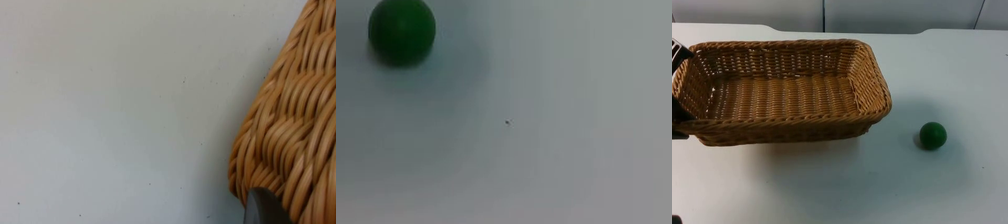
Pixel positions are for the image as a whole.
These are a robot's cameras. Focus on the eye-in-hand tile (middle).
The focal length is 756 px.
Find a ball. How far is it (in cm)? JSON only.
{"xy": [401, 30], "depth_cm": 47.1}
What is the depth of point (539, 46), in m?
0.507
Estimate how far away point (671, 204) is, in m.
0.428
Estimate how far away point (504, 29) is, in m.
0.518
